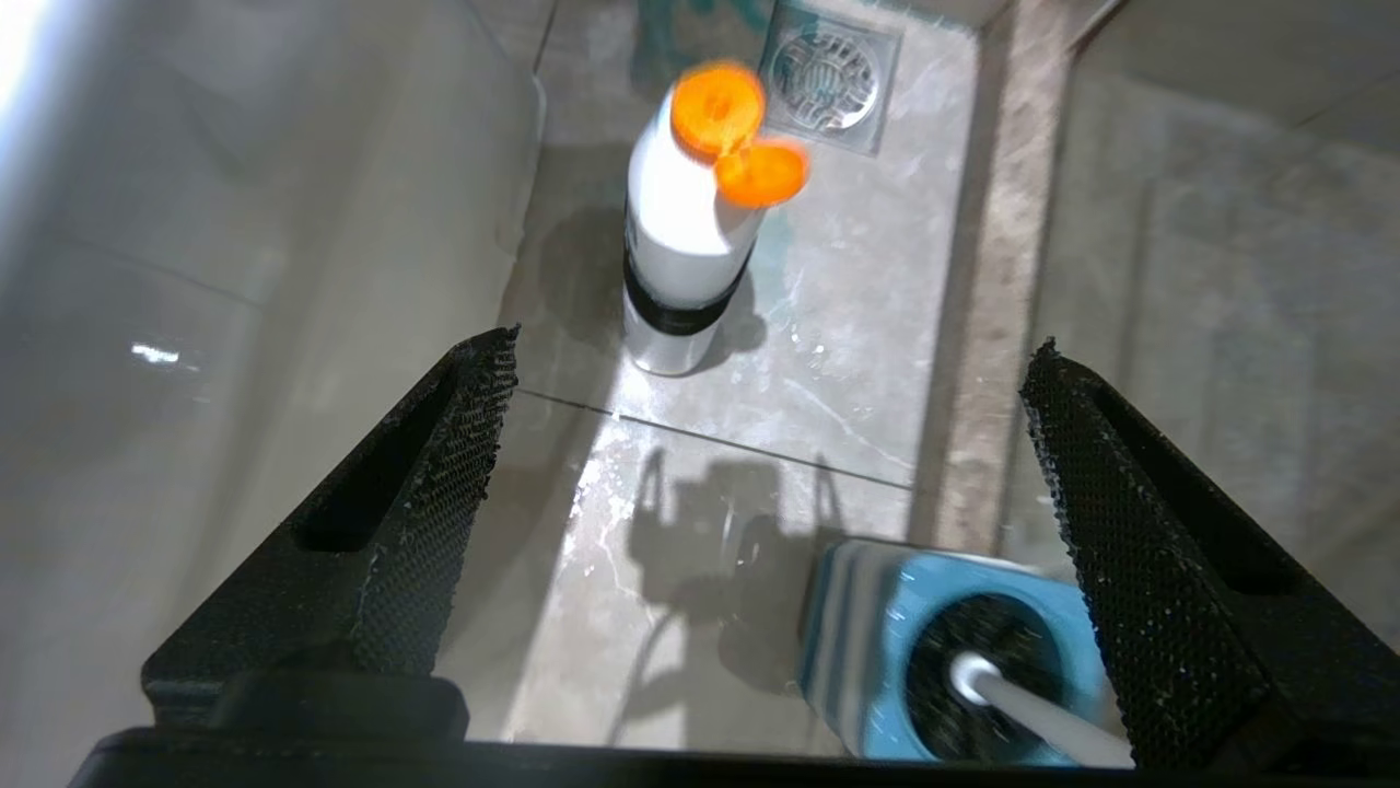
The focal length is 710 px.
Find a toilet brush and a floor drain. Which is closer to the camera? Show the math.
Toilet brush: at (1038, 710), depth: about 27.1 cm
Floor drain: at (832, 74), depth: about 54.7 cm
Comparison: 27.1 < 54.7
Closer to the camera: toilet brush
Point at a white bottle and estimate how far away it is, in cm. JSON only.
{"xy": [684, 253], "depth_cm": 29.6}
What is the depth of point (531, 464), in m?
0.492
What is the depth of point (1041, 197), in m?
0.475
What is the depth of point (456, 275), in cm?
43.7
